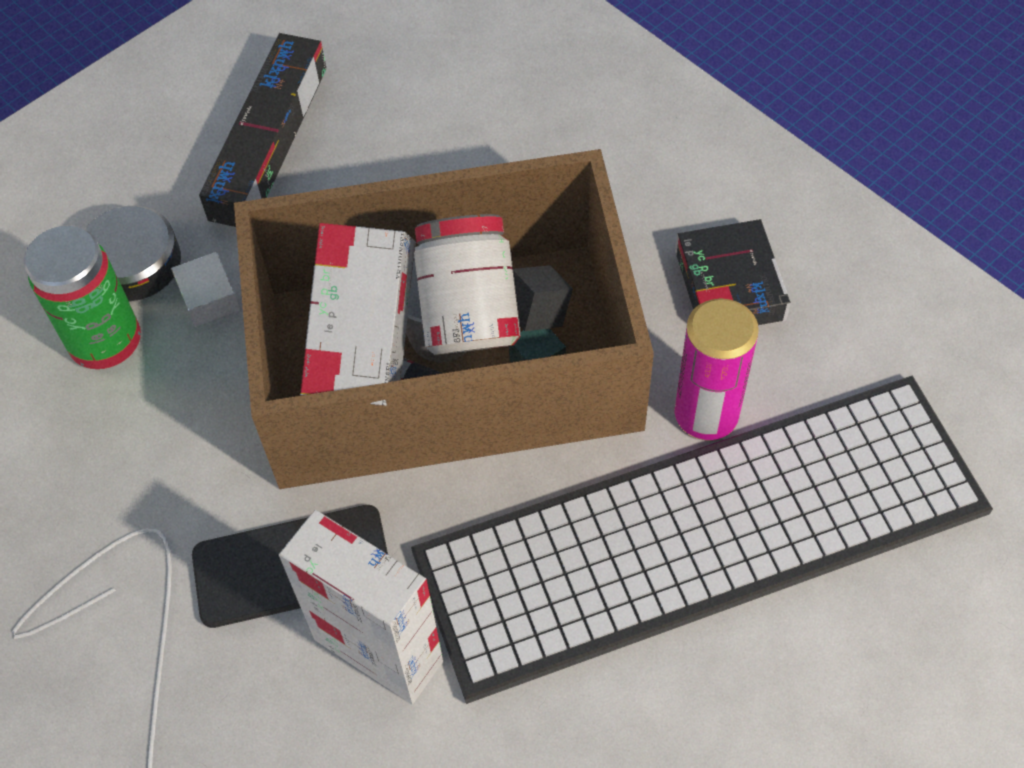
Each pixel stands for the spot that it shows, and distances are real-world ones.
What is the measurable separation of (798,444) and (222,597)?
467 mm

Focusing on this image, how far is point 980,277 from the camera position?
47.76 inches

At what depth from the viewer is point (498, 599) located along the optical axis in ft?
3.461

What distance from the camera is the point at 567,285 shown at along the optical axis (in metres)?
1.139

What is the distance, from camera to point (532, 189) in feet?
3.794

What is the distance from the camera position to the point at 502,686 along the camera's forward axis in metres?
1.025

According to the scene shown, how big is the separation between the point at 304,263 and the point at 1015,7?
189.8cm

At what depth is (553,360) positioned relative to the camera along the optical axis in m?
1.041

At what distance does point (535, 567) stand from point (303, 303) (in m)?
0.323

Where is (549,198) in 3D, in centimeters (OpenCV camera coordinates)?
(3.1, -15.5, 117.0)

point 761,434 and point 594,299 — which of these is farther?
point 594,299

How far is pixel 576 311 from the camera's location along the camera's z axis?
1.203 m

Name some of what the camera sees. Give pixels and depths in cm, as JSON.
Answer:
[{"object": "box", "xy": [264, 127], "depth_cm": 127.1}, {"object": "jar", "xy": [82, 296], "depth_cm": 109.7}]

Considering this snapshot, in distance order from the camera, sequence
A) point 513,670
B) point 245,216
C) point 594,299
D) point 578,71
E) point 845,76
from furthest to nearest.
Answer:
point 845,76 → point 578,71 → point 594,299 → point 245,216 → point 513,670

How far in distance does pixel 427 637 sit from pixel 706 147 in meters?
0.560

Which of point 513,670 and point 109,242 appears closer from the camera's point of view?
point 513,670

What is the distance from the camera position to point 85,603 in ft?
3.535

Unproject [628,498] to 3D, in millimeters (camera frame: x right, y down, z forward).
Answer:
(91, 90, 1095)
